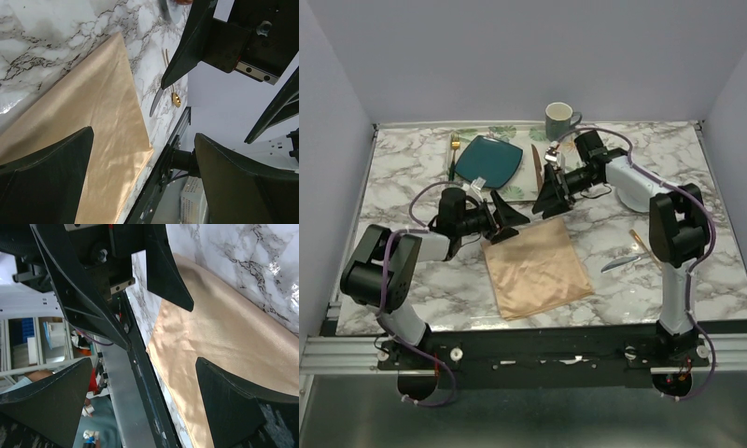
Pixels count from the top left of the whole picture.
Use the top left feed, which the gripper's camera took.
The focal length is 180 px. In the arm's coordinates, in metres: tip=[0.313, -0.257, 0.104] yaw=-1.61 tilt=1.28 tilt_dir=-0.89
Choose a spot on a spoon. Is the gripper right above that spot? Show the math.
Spoon: pixel (175, 99)
Spot straight below the gripper: (62, 127)
Gap right in the picture: about 0.414 m
Gap up in the picture: about -0.012 m, after correcting for the viewing angle (in raw pixels, the point is above the landing spot)
Picture right, in the arm's axes = (cos(yaw), sin(yaw)) = (cos(-1.61), sin(-1.61)) = (-0.039, -0.999)
Picture up, in the arm's axes = (-sin(yaw), cos(yaw)) = (0.999, -0.039)
Move = gap right * picture right + gap up * picture up = 0.414 * (-0.039, -0.999) + (-0.012) * (0.999, -0.039) = (-0.028, -0.413) m
New position = tip + move = (0.313, -0.257) + (-0.028, -0.413) = (0.285, -0.670) m
Distance to move = sqrt((-0.028)^2 + (-0.413)^2) = 0.414 m
Lined up (within 0.02 m)? 0.414 >= 0.02, so no
